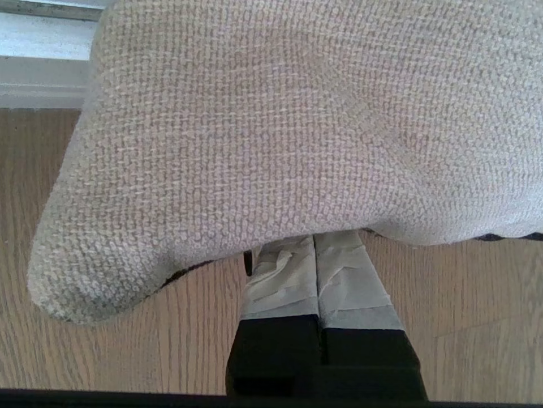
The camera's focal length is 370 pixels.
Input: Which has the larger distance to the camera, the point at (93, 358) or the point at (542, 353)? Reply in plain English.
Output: Between the point at (93, 358) and the point at (542, 353), the more distant from the lens is the point at (542, 353).
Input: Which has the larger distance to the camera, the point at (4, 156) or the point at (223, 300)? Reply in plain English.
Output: Between the point at (4, 156) and the point at (223, 300), the more distant from the lens is the point at (223, 300).
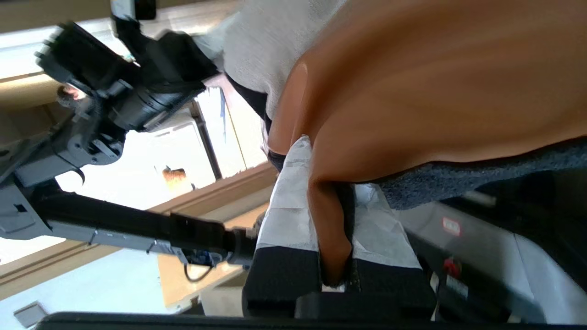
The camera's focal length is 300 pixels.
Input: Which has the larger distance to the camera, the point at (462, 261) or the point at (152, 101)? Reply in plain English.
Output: Between the point at (462, 261) and the point at (152, 101), the more distant from the lens is the point at (462, 261).
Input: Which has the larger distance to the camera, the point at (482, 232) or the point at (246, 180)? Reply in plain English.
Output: Between the point at (482, 232) and the point at (246, 180), the more distant from the lens is the point at (246, 180).
